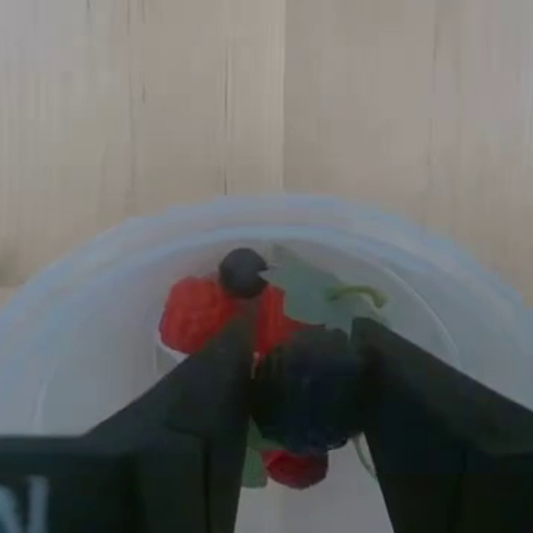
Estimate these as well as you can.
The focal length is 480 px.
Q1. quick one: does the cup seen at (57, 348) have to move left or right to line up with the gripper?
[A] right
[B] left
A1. A

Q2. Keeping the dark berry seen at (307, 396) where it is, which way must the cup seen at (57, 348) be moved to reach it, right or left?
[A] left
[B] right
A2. B

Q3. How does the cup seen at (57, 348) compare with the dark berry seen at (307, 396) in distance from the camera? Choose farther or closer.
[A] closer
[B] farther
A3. B

